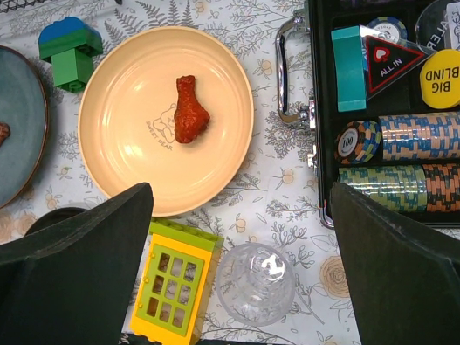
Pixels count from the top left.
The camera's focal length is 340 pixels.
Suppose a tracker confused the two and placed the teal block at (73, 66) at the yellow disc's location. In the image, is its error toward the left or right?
right
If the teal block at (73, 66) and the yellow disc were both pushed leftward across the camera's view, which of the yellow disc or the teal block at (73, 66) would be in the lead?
the teal block
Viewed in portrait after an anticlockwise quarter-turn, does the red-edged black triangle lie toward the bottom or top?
top
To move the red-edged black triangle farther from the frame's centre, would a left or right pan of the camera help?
left
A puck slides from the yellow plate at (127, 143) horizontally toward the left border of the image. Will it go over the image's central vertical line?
no
